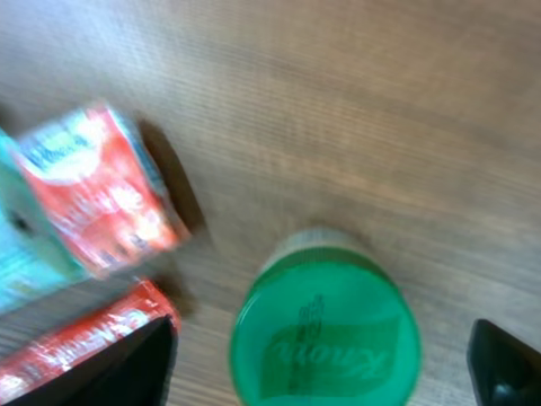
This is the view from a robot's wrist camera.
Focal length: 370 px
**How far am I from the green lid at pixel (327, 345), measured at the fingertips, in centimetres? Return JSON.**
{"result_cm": 2.5}

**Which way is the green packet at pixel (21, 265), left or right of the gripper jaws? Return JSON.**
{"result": "left"}

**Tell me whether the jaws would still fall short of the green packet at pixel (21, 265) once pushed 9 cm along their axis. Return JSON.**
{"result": false}

